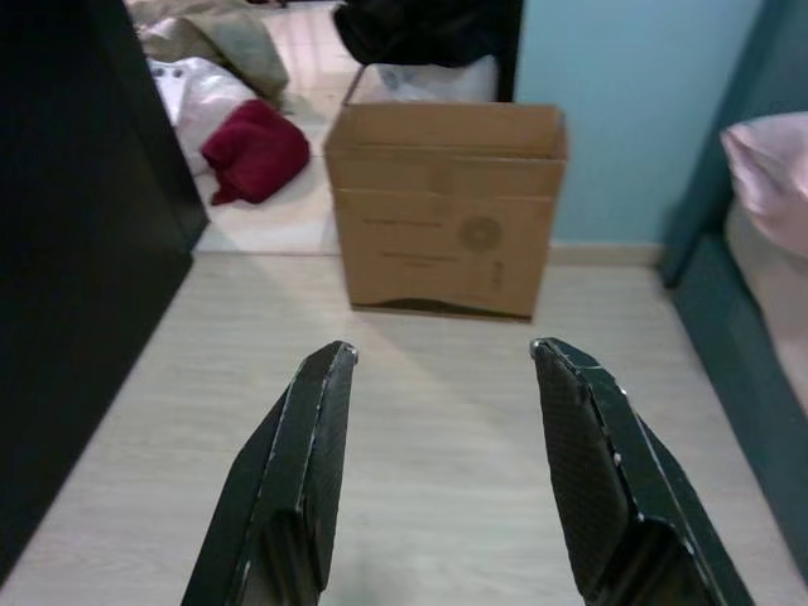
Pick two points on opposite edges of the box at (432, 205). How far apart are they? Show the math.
Actual size ≈ 37.7 cm
Edge pixels: (334, 199), (553, 213)
Size in the image = √((553 − 334)² + (213 − 199)²) = 219 px
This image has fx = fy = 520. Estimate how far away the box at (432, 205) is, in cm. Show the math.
Depth = focal length × actual size / size in the image = 520 × 37.7 / 219 = 89.5 cm
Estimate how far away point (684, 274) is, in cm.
104.4
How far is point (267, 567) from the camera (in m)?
0.066
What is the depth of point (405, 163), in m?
0.844
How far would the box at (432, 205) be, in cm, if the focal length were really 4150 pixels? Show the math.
Depth = focal length × actual size / size in the image = 4150 × 37.7 / 219 = 714.4 cm
